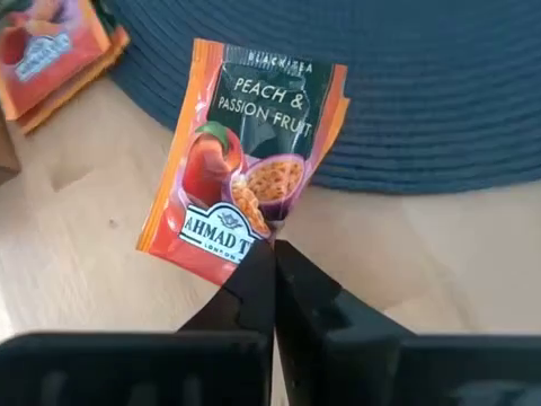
> The round blue mat located at (466, 91): less than 300 mm from camera?
a. No b. Yes
b.
> What distance separates point (395, 76) from the camera?
a. 33 mm b. 155 mm c. 72 mm d. 16 mm
b.
> Camera distance of point (162, 77)?
a. 170 mm b. 69 mm c. 108 mm d. 44 mm
a.
